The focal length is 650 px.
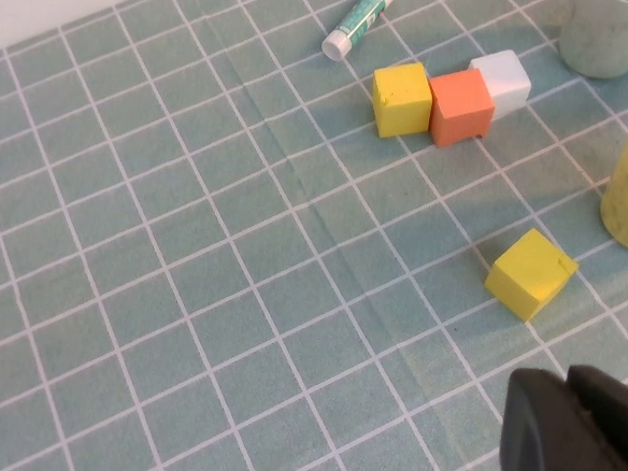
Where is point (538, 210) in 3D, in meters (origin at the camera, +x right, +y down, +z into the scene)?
(0.150, -0.017, 0.441)

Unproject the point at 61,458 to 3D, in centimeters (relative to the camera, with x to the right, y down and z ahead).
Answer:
(-14.7, 13.0, 38.1)

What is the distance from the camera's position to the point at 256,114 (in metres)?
0.489

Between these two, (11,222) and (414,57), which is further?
(414,57)

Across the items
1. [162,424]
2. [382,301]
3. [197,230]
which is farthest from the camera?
[197,230]

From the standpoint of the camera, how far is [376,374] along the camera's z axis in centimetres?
39.5

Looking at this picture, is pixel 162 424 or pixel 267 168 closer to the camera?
pixel 162 424

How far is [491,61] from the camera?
18.25 inches

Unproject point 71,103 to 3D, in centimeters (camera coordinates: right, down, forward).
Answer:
(-18.5, -10.1, 50.3)

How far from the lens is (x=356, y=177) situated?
459 mm

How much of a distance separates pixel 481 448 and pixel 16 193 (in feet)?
1.166

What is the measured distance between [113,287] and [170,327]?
0.049 m

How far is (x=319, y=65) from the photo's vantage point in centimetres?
50.8

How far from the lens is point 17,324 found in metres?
0.421

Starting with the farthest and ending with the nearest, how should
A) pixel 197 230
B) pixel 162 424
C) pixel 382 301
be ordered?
pixel 197 230 → pixel 382 301 → pixel 162 424

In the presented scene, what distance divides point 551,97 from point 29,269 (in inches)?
15.18

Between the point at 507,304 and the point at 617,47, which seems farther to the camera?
the point at 617,47

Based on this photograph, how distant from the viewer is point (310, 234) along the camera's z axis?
0.440 metres

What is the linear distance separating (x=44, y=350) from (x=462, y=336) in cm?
26.2

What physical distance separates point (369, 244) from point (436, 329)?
0.071 m

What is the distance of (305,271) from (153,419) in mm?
131

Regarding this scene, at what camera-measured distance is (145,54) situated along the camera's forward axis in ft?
1.714

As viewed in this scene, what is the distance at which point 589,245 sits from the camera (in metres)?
0.427
